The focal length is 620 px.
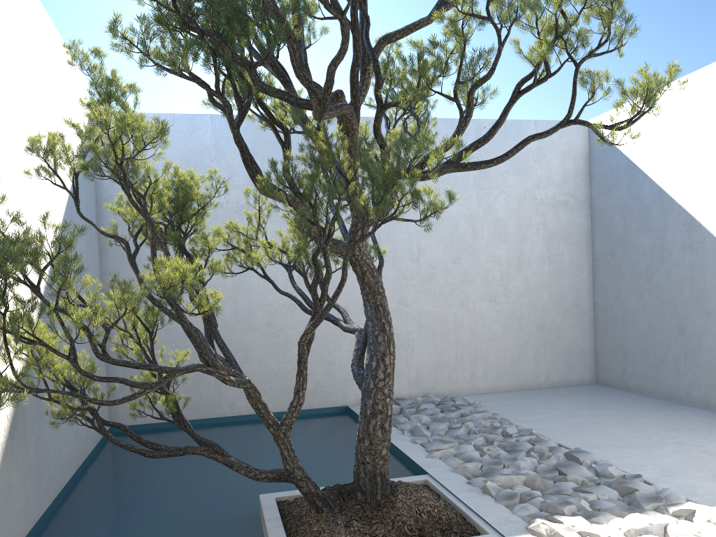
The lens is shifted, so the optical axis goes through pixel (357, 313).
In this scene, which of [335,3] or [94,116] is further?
[94,116]

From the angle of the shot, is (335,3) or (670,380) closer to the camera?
(335,3)

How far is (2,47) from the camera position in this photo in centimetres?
306

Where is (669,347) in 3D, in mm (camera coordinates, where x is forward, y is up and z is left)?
(5471, -299, -2756)

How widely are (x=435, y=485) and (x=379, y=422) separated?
856mm

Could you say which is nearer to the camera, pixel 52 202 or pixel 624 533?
pixel 624 533

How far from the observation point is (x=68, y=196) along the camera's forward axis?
434cm

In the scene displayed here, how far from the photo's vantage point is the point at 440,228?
611cm

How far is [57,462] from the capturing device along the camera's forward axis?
3.65 m

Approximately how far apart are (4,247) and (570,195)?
5792mm

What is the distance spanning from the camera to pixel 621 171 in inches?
235

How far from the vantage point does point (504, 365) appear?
631cm

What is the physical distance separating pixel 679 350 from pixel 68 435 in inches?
191

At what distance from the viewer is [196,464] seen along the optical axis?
430 cm

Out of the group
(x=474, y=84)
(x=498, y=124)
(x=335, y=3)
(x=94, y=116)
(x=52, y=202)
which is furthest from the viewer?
(x=52, y=202)

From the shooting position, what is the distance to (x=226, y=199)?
5.63 m

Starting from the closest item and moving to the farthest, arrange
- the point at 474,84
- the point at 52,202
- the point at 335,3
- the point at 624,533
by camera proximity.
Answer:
the point at 335,3
the point at 474,84
the point at 624,533
the point at 52,202

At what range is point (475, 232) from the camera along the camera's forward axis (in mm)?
6197

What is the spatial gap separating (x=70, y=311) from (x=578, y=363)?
5.65m

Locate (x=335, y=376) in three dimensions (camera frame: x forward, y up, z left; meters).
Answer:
(5.91, -0.60, 0.21)

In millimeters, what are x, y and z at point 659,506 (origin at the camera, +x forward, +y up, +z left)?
(2977, -930, -1449)

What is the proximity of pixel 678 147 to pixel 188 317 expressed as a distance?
14.8 ft

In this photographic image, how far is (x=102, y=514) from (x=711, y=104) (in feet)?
17.1
